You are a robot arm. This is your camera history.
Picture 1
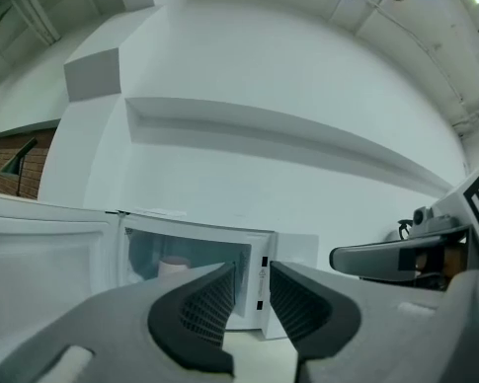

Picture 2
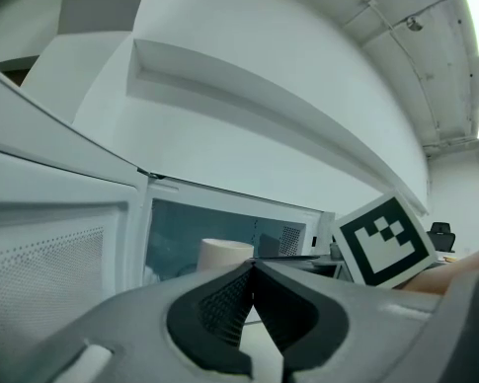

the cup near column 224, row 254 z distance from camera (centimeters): 19.3
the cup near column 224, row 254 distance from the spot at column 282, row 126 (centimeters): 69.3
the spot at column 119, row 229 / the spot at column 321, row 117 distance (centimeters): 81.1
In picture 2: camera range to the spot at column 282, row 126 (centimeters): 69.2
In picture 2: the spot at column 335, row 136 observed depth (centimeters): 72.8
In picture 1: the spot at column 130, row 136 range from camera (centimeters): 63.8
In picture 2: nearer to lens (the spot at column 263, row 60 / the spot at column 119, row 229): spot at column 119, row 229
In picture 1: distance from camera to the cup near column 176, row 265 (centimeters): 32.5
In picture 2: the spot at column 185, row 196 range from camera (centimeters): 21.1
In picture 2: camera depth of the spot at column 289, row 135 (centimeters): 70.1
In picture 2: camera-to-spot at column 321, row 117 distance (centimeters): 61.2
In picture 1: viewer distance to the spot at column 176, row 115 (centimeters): 66.5
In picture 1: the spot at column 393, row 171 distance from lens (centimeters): 77.6
